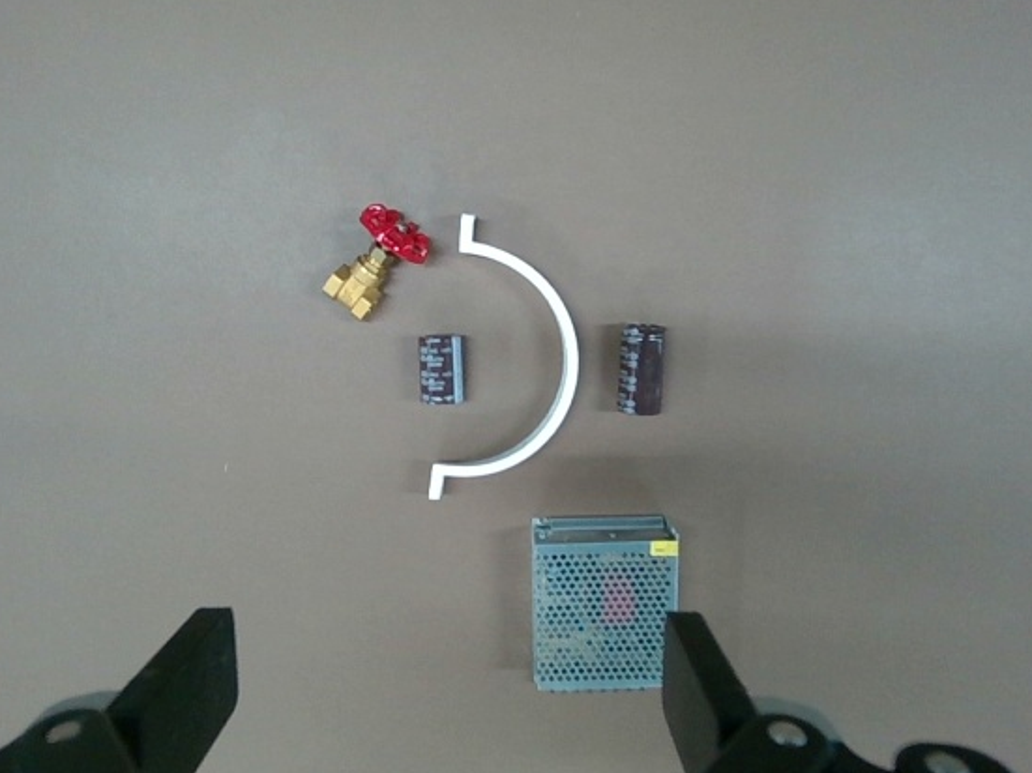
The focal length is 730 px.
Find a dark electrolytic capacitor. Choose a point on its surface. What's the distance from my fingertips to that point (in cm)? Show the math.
Where the fingertips would meet: at (449, 650), depth ~ 16.4 cm
Dark electrolytic capacitor: at (641, 373), depth ~ 49.4 cm
Ahead = object depth - fingertip depth = 49.4 - 16.4 = 33.0 cm
Right of the fingertips ~ 11.0 cm
Down from the fingertips ~ -6.4 cm
Total distance = sqrt(ahead**2 + right**2 + down**2) = sqrt(33.0**2 + 11.0**2 + (-6.4)**2) = 35.4 cm
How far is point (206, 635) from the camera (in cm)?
13.6
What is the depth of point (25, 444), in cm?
52.7
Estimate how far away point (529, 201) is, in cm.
50.6
